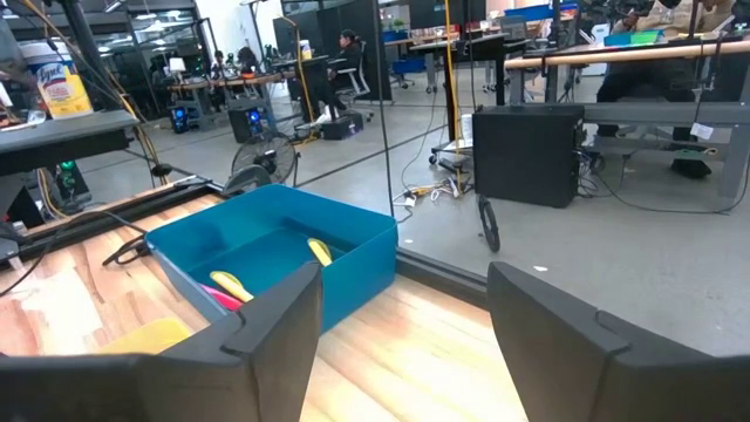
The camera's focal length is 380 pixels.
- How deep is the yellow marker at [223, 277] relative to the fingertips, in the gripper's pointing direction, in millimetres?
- It's 281 millimetres.
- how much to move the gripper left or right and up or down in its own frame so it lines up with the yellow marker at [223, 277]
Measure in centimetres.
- It's 17.9 centimetres to the left and 16.2 centimetres down in the gripper's frame.
